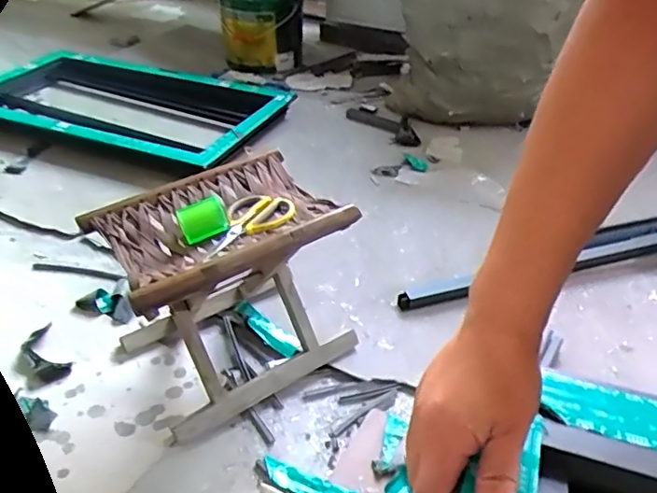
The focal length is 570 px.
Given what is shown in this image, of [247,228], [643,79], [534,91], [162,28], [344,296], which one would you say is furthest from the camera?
[162,28]

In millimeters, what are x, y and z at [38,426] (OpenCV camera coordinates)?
(-407, 252, 805)

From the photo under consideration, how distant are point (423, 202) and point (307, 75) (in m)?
0.81

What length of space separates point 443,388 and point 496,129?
55.31 inches

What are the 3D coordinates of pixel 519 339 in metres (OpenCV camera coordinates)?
(0.114, 0.056, 0.343)

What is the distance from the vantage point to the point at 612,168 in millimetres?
321

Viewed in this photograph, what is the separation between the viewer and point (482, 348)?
345mm

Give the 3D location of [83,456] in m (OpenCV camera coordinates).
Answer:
(-0.335, 0.286, 0.783)

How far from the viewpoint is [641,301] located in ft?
3.52

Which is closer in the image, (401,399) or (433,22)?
(401,399)

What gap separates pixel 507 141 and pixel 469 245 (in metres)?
0.50

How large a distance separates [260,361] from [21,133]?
99.0cm

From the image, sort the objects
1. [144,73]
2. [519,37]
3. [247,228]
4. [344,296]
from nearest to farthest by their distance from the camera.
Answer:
1. [247,228]
2. [344,296]
3. [519,37]
4. [144,73]

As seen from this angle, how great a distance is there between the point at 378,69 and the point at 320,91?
0.858 ft

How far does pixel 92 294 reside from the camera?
1027 mm

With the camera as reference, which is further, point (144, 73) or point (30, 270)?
point (144, 73)

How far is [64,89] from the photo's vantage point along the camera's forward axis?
174.2cm

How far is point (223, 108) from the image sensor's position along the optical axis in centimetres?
177.7

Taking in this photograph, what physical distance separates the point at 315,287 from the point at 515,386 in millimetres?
746

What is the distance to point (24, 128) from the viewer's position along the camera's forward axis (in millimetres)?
1470

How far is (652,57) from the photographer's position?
0.29 meters

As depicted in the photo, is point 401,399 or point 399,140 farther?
point 399,140

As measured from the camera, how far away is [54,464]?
766 mm
